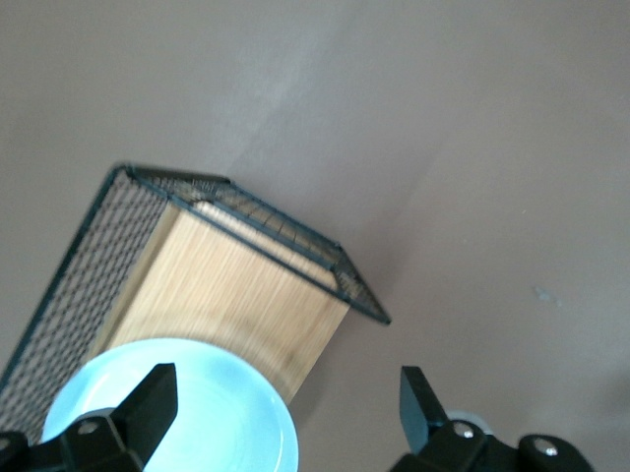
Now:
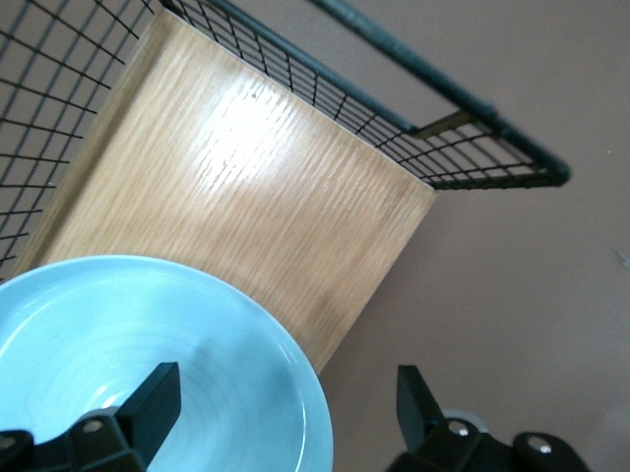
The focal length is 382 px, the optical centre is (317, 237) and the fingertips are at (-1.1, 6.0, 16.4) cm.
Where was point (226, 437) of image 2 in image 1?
[232, 444]
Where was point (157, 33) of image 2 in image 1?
[172, 212]
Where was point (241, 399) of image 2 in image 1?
[240, 418]
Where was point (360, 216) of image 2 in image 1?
[311, 304]
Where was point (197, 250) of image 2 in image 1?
[209, 327]
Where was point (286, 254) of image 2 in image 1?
[266, 328]
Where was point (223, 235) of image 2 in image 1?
[225, 318]
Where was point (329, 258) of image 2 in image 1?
[293, 329]
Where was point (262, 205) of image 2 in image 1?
[248, 299]
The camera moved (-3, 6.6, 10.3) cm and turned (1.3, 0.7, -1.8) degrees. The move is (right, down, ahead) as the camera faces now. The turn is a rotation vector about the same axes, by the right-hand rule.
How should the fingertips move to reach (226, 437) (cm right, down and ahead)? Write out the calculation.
Same point in image 1: (232, 444)
Lens distortion: small, but there's too little parallax to triangulate reliably
Depth by eye ≈ 18.4 cm
Right of the camera = (x − centre x) × depth / focal length = (226 − 317) × 18.4 / 382 = -4.4 cm
Down from the camera = (y − centre y) × depth / focal length = (437 − 237) × 18.4 / 382 = 9.6 cm
From the fingertips = (right, down, depth) − fingertips = (-4.4, 9.6, 18.4) − (-1.1, 6.0, 16.4) = (-3.3, 3.6, 2.0) cm
If I closed now, would that point be between the fingertips? no
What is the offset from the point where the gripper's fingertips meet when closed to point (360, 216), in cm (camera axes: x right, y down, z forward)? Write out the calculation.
Same point in image 1: (311, 304)
Lens distortion: small
Corrected for the turn = (311, 304) rotated by (-1.3, -0.7, 1.8) degrees = (304, 313)
Parallax in y = 313 − 216 = 97 px
Pixels from centre = 313 − 237 = 76 px
Depth = (focal length × move down − pixels from centre × move ahead) / parallax = (382 × 6.6 − 76 × 10.3) / 97 = (2521.2 − 782.8) / 97 = 1738.4 / 97 = 17.9 cm
Right of the camera = (x − centre x) × depth / focal length = (360 − 317) × 17.9 / 382 = 2.0 cm
Down from the camera = (y − centre y) × depth / focal length = (216 − 237) × 17.9 / 382 = -1.0 cm
From the fingertips = (right, down, depth) − fingertips = (2.0, -1.0, 17.9) − (-1.1, 6.0, 16.4) = (3.1, -7.0, 1.5) cm
If I closed now, would that point be between the fingertips? no
